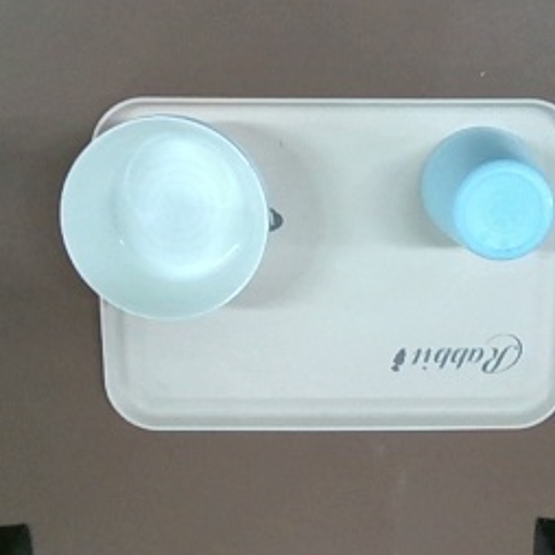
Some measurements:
Give me the width of the bowl, please.
A: 0.184 m B: 0.123 m
Answer: B
I want to know how far the bowl near x=167, y=215 is from the tray near x=335, y=350.
A: 0.144 m B: 0.229 m
Answer: A
